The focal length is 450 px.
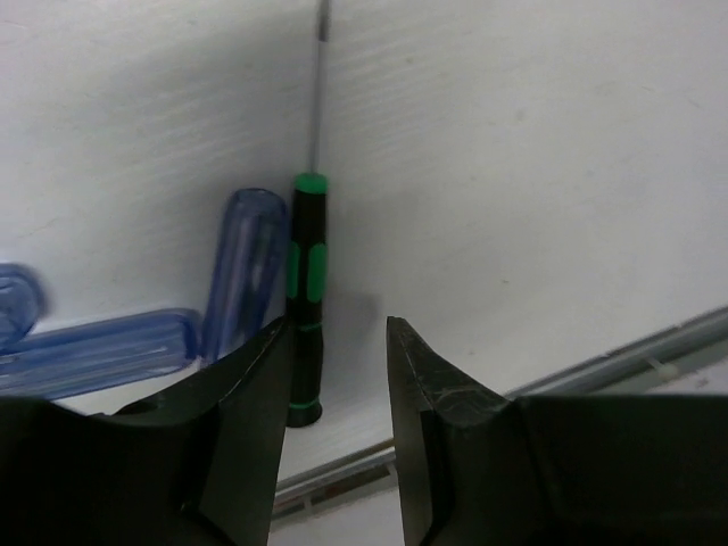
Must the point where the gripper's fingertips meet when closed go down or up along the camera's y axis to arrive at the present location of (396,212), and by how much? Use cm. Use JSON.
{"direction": "up", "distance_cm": 3.9}

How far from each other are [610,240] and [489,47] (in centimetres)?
9.7

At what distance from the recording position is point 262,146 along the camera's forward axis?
12.8 cm

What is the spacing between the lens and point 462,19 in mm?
122

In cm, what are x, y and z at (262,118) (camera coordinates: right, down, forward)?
(-2.6, -4.4, 12.4)

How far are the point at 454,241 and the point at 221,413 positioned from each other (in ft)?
0.368

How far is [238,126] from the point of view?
0.406ft

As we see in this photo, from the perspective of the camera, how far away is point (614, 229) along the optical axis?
17.6cm

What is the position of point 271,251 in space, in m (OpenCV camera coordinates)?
(-0.025, -0.008, 0.134)

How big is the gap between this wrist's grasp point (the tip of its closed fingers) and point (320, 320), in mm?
8

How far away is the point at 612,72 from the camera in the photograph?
14.0 centimetres

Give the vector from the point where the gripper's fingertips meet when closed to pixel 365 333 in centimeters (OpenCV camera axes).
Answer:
(0.9, 0.6, 2.7)

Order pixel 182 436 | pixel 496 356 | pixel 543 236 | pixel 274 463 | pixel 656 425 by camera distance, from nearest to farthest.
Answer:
pixel 656 425
pixel 182 436
pixel 274 463
pixel 543 236
pixel 496 356

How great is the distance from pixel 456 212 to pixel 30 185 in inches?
5.06

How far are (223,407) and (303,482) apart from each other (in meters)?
0.169

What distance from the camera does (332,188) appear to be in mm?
140

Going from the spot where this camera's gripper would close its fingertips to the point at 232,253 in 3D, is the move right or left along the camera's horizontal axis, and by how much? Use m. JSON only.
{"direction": "left", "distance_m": 0.032}

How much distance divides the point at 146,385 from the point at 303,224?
8.8 centimetres

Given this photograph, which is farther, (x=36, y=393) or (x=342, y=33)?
(x=36, y=393)

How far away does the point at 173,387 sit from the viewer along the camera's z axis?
0.286 feet

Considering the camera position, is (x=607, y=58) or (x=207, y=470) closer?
(x=207, y=470)

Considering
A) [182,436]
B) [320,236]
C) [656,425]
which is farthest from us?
[320,236]

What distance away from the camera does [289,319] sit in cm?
14.3

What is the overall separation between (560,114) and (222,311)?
0.127m

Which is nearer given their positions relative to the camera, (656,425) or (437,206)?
(656,425)

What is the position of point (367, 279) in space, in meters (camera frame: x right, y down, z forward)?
(0.005, 0.001, 0.162)

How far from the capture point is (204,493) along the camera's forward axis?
64mm
